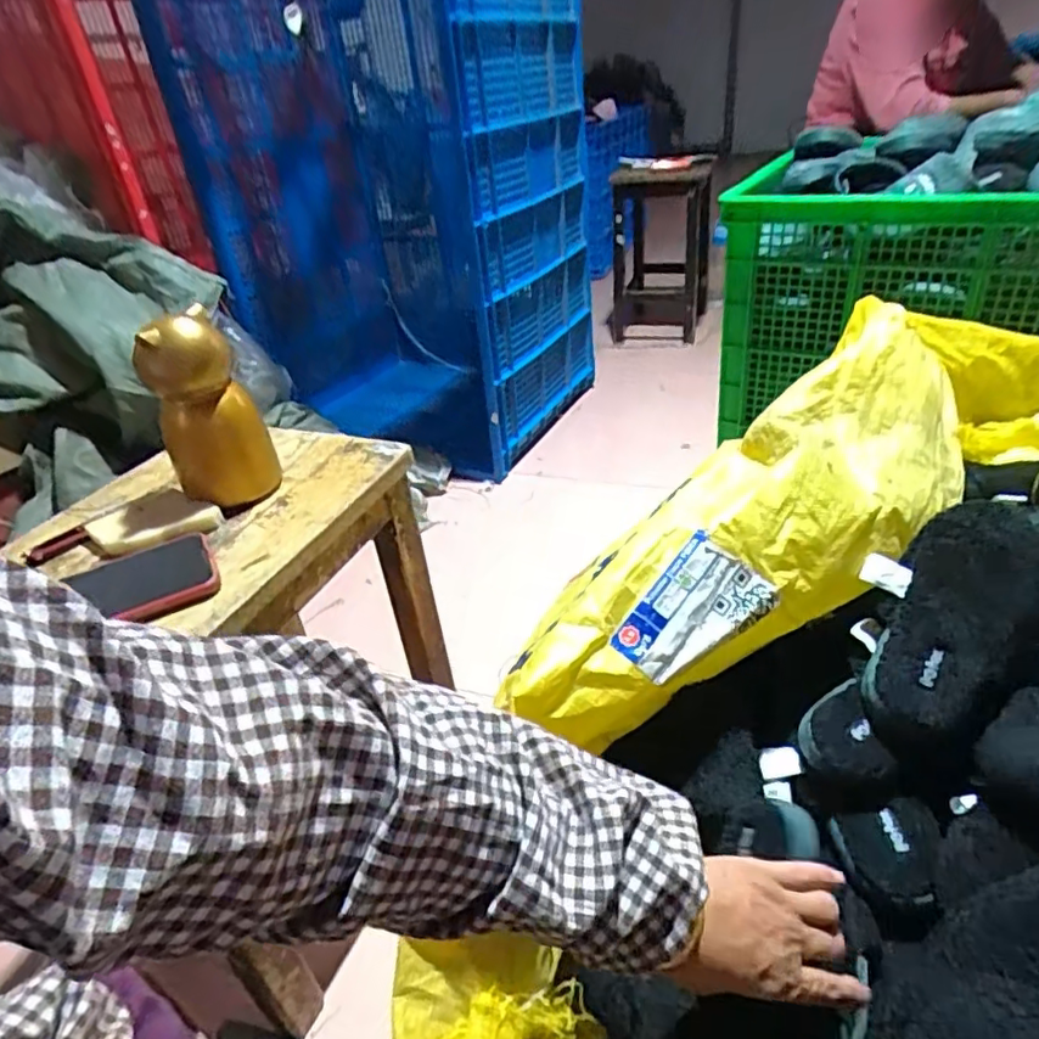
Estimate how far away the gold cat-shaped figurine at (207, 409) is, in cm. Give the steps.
Edges: (167, 315), (243, 508)
Real span: about 16.9 cm
Span in pixels = sqrt((243 - 167)^2 + (508 - 315)^2) = 207 px
Focal length: about 690 px
Depth = focal length * real span / span in pixels = 690 * 16.9 / 207 = 56.3 cm
